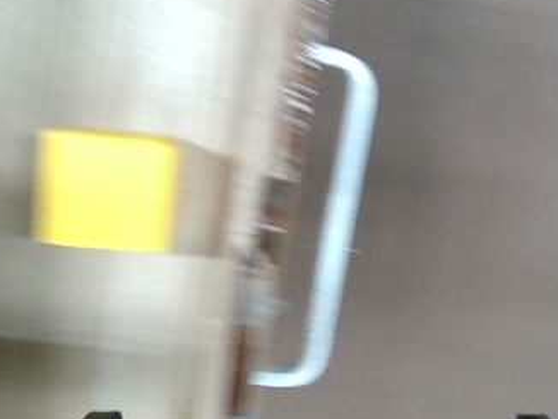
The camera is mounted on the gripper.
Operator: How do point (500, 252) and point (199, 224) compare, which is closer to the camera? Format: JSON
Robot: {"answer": "point (199, 224)"}
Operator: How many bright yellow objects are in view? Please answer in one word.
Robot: One
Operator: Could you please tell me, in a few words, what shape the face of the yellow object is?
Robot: Roughly square
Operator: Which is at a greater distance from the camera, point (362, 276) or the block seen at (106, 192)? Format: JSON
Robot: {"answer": "point (362, 276)"}
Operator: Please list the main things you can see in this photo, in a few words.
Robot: A yellow block, a pale handle, wooden surfaces
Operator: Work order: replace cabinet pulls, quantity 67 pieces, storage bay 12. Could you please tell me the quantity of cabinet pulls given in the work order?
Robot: The work order lists 67 pieces.
